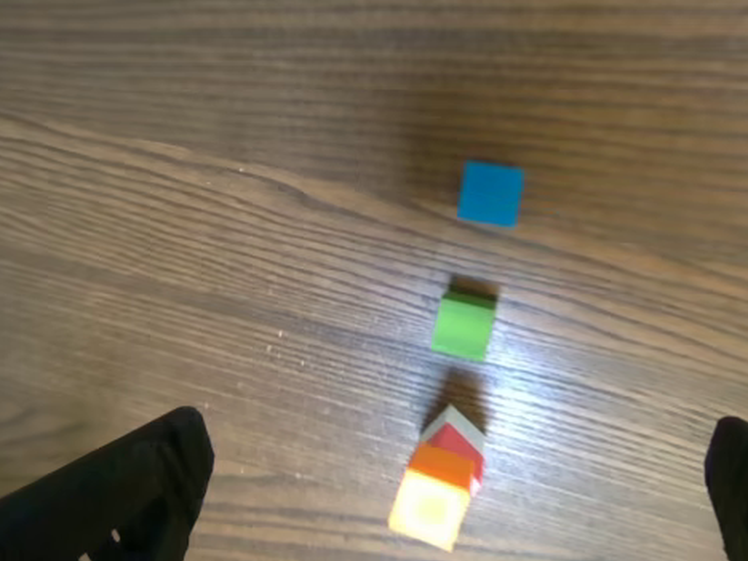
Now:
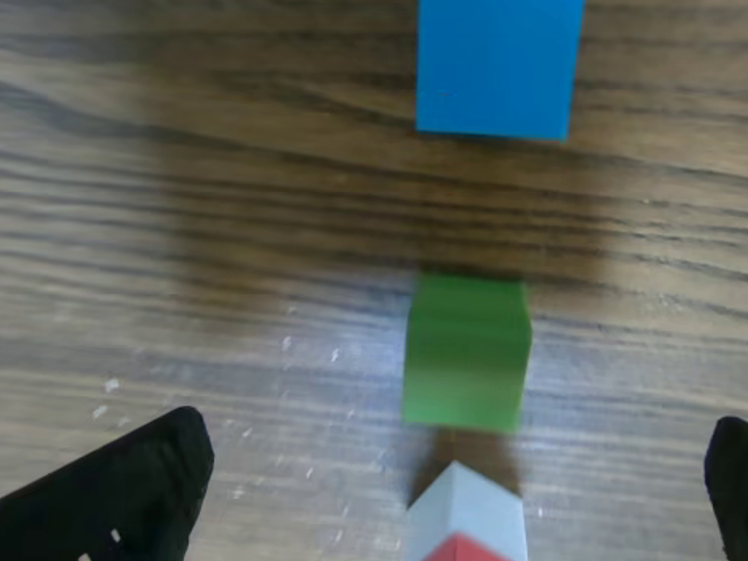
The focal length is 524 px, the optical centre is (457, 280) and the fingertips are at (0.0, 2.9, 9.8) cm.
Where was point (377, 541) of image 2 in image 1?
[399, 457]
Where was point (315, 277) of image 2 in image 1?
[398, 286]
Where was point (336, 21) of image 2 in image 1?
[430, 178]
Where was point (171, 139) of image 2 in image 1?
[349, 214]
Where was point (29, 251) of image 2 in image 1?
[267, 258]
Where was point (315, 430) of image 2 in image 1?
[378, 374]
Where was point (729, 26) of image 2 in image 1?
[591, 196]
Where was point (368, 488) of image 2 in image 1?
[400, 418]
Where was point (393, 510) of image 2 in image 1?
[412, 436]
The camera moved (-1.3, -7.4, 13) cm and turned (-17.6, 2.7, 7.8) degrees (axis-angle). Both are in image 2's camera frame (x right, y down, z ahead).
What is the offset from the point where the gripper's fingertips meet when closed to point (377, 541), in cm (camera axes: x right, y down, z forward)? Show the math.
Match in image 1: (399, 457)
Lens distortion: small
With the camera's turn undone = (399, 457) rotated by (17.6, -2.7, -7.8) degrees = (390, 298)
Parallax in y = 298 − 541 = -243 px
Pixels from centre = 298 − 280 = 18 px
Depth = (focal length × move down − pixels from centre × move ahead) ÷ parallax = (524 × (-7.4) − 18 × 13) ÷ (-243) = (-3877.6 − 234) ÷ (-243) = -4111.6 ÷ (-243) = 16.9 cm
Right of the camera = (x − centre x) × depth ÷ focal length = (377 − 457) × 16.9 ÷ 524 = -2.6 cm
Down from the camera = (y − centre y) × depth ÷ focal length = (541 − 280) × 16.9 ÷ 524 = 8.4 cm
From the fingertips = (right, down, depth) − fingertips = (-2.6, 8.4, 16.9) − (0.0, 2.9, 9.8) = (-2.6, 5.5, 7.1) cm
Between the fingers? no
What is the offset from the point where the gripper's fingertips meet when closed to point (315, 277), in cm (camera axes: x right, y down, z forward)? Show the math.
Match in image 1: (398, 286)
Lens distortion: small
With the camera's turn undone = (398, 286) rotated by (17.6, -2.7, -7.8) degrees = (360, 131)
Parallax in y = 131 − 277 = -146 px
Pixels from centre = 131 − 280 = -149 px
Depth = (focal length × move down − pixels from centre × move ahead) ÷ parallax = (524 × (-7.4) − (-149) × 13) ÷ (-146) = (-3877.6 − (-1937)) ÷ (-146) = -1940.6 ÷ (-146) = 13.3 cm
Right of the camera = (x − centre x) × depth ÷ focal length = (315 − 457) × 13.3 ÷ 524 = -3.6 cm
Down from the camera = (y − centre y) × depth ÷ focal length = (277 − 280) × 13.3 ÷ 524 = -0.1 cm
From the fingertips = (right, down, depth) − fingertips = (-3.6, -0.1, 13.3) − (0.0, 2.9, 9.8) = (-3.6, -3.0, 3.5) cm
Between the fingers? no
